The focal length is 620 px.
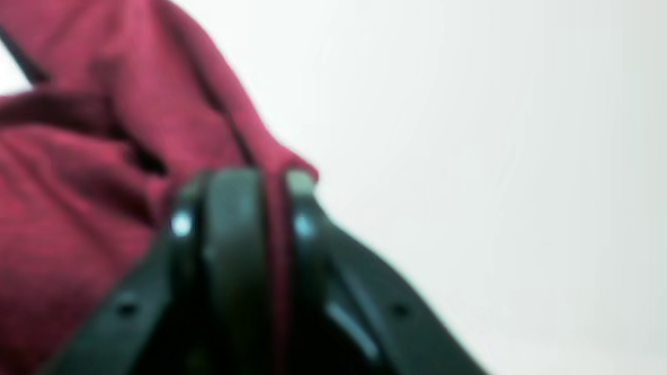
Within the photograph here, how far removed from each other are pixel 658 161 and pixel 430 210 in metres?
0.13

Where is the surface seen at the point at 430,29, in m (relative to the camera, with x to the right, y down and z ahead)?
(0.044, -0.072, 0.306)

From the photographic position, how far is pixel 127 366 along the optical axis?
7.1 cm

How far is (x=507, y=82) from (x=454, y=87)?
29 mm

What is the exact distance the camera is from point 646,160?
0.31 metres

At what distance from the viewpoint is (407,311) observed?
0.283 ft

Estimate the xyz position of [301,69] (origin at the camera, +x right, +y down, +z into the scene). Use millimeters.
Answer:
(-15, -49, 269)

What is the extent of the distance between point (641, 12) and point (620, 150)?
0.10 meters

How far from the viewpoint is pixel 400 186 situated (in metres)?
0.26

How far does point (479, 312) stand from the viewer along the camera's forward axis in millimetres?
236

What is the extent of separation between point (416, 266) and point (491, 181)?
0.06 metres

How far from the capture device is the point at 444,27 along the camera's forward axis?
1.017 ft

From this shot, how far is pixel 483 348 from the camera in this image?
22.8 centimetres

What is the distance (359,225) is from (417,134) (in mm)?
55

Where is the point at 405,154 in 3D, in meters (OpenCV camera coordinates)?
(0.029, -0.013, 0.264)

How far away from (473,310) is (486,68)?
12.4 cm

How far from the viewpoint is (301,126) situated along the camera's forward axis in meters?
0.25

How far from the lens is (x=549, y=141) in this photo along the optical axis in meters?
0.29
